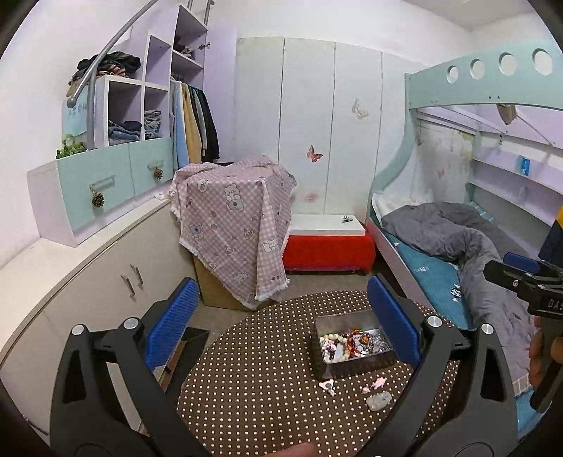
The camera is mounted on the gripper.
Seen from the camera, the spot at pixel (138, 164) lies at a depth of 785 mm.
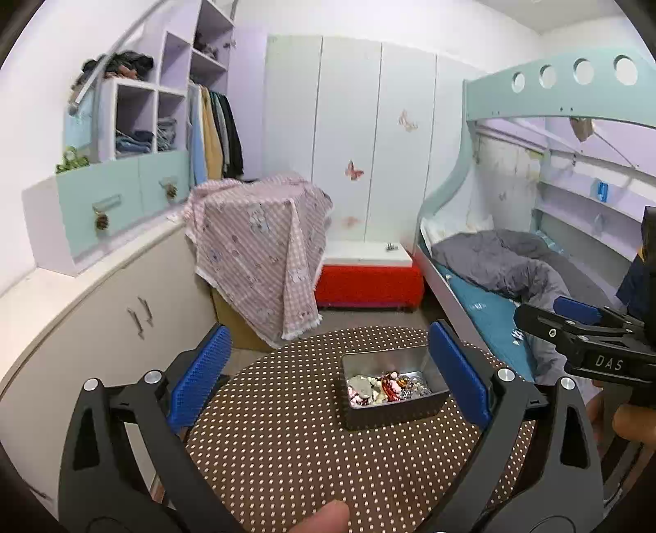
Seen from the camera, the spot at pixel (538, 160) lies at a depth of 1473 mm.
